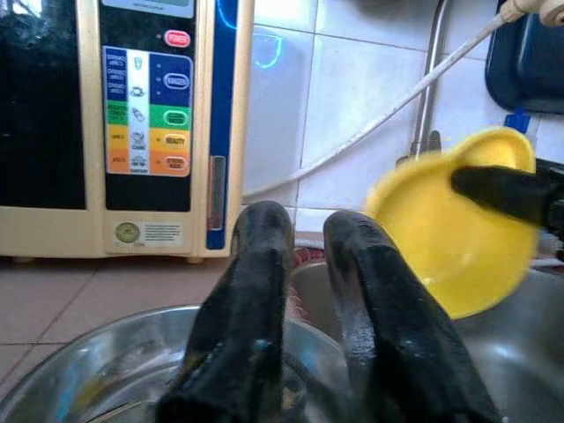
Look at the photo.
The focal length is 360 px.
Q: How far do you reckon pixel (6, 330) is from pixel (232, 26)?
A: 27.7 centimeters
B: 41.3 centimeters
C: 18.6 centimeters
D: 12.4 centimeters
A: A: 27.7 centimeters
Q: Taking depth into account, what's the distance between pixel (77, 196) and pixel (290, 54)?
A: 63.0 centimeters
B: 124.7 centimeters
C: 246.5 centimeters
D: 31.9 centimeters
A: D: 31.9 centimeters
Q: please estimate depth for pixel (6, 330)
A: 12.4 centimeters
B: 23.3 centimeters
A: B: 23.3 centimeters
